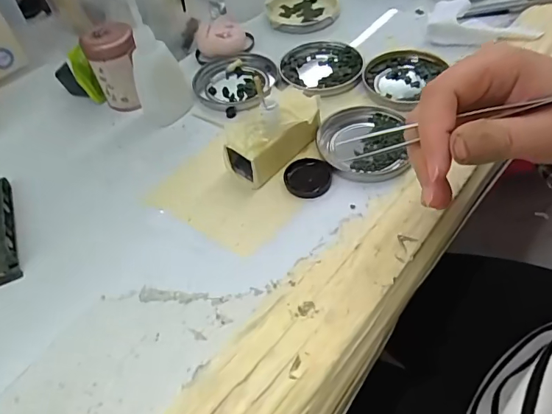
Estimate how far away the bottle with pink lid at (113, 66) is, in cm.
39.8
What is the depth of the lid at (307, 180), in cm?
34.3
